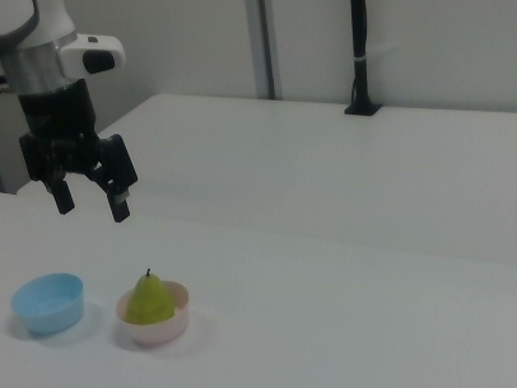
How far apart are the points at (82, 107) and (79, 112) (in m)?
0.006
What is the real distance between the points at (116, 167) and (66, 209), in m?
0.13
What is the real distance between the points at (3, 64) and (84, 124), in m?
0.10
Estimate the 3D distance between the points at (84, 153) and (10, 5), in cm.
19.1
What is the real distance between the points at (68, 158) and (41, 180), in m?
0.08
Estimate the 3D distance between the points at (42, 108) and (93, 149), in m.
0.07
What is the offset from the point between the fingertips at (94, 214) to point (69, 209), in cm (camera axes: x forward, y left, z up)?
2.2, 3.6, 0.8
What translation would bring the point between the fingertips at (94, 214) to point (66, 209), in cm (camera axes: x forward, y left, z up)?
1.9, 3.9, 0.8
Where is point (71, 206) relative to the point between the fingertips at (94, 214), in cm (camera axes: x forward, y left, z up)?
2.5, 3.4, 1.1
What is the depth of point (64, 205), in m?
0.96
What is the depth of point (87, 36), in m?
0.85
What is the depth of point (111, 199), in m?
0.89
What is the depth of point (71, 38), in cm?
82.1
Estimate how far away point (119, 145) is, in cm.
86.4
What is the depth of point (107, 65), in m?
0.83
